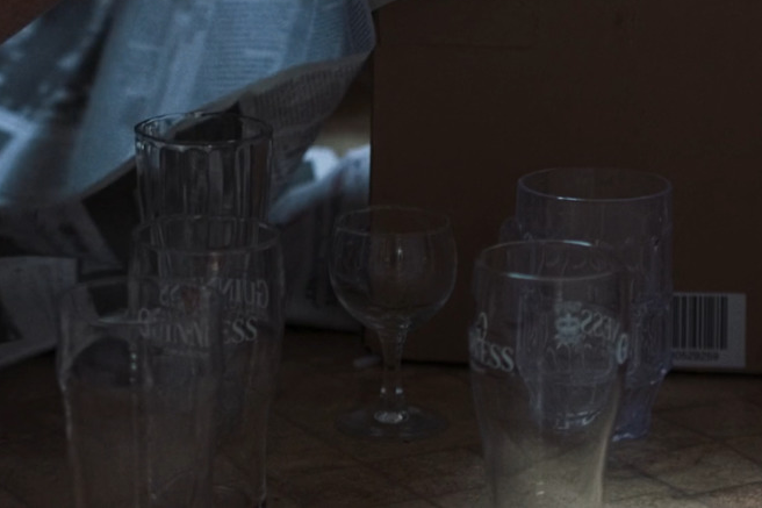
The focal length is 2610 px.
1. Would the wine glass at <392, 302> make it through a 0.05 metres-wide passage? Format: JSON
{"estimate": false}
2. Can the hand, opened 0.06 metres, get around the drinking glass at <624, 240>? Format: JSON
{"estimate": false}
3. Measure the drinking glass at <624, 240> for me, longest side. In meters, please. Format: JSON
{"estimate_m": 0.17}
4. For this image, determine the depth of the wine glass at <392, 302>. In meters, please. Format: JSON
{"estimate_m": 1.58}
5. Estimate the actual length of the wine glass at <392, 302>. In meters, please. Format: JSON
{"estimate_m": 0.14}
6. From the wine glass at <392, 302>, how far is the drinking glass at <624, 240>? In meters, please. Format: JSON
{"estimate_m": 0.15}
